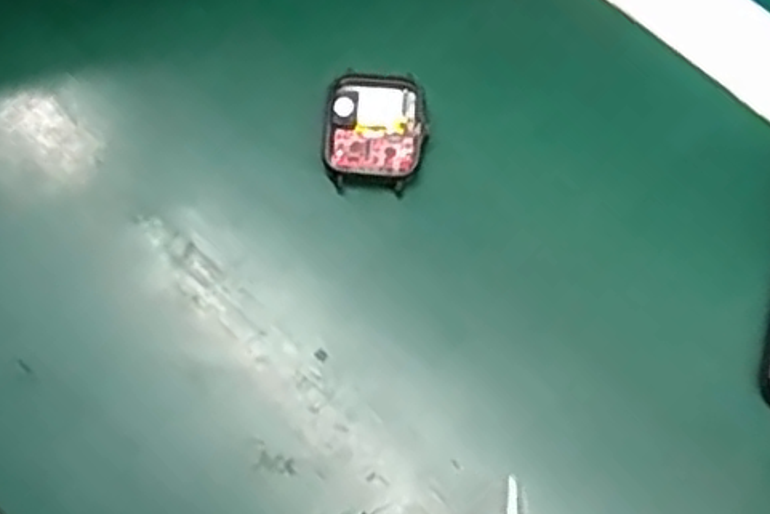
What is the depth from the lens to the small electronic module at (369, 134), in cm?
35.1
